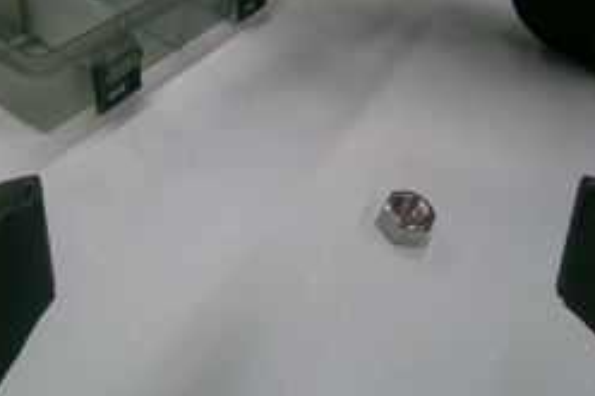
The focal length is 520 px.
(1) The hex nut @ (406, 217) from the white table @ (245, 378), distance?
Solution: 9.4 centimeters
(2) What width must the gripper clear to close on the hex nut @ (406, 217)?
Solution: 2.1 centimeters
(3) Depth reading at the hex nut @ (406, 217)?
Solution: 21.4 centimeters
